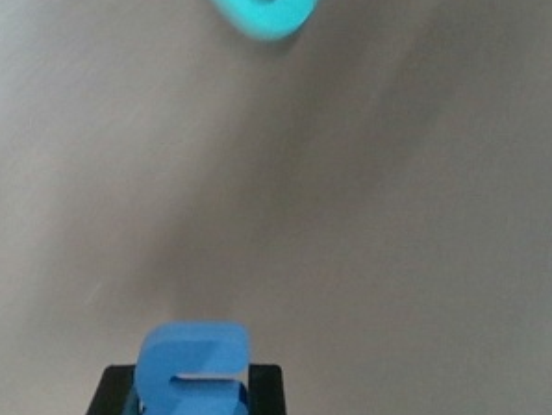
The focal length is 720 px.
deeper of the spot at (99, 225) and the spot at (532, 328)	the spot at (532, 328)
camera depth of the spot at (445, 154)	7.6 inches
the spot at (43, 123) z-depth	6.9 inches
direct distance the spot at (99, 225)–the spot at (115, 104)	1.3 inches
